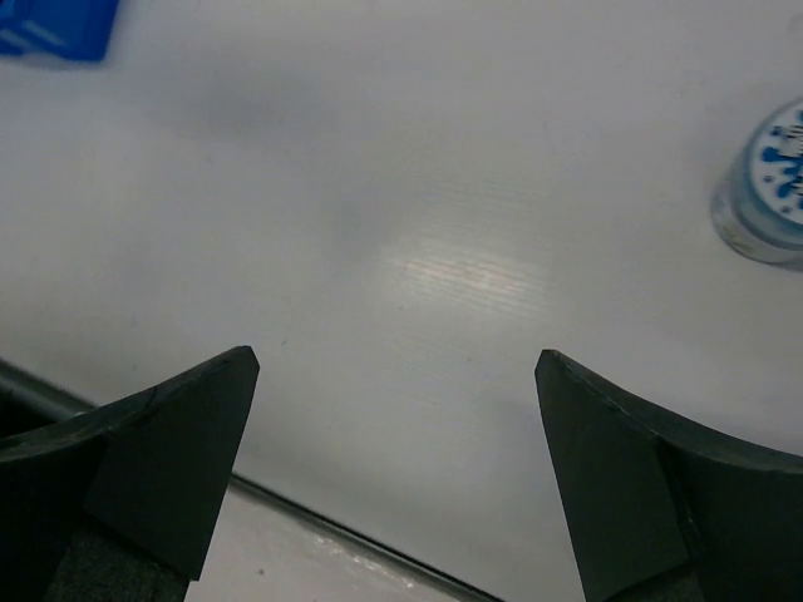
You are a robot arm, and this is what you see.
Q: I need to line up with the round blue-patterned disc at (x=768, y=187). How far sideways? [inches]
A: To line the gripper up with the round blue-patterned disc at (x=768, y=187), it needs to move 6.2 in right.
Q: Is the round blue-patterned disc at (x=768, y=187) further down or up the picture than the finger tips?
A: The round blue-patterned disc at (x=768, y=187) is further up in the picture.
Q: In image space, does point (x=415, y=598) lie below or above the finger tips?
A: In the picture, point (x=415, y=598) is below the finger tips.
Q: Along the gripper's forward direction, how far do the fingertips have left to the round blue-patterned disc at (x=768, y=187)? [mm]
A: Looking down the gripper's axis, the fingertips are behind the round blue-patterned disc at (x=768, y=187) by 91 mm.
